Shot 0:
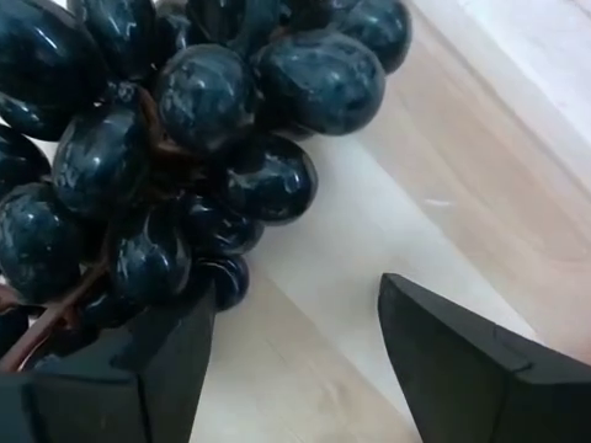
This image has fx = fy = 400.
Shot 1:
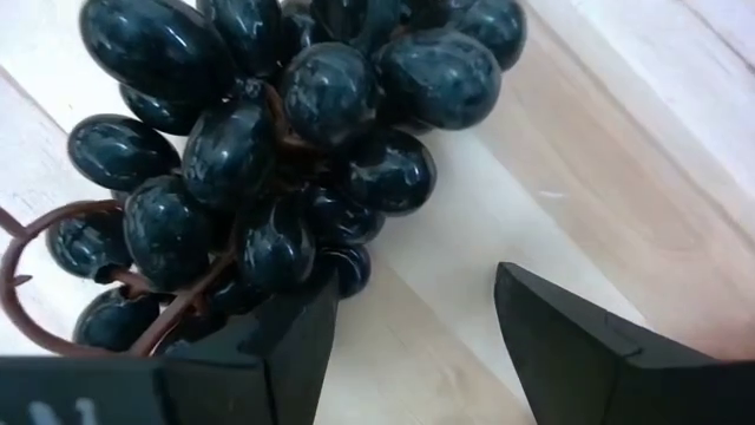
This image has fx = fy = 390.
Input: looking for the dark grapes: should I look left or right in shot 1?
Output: Left
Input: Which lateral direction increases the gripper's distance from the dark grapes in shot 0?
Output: Right
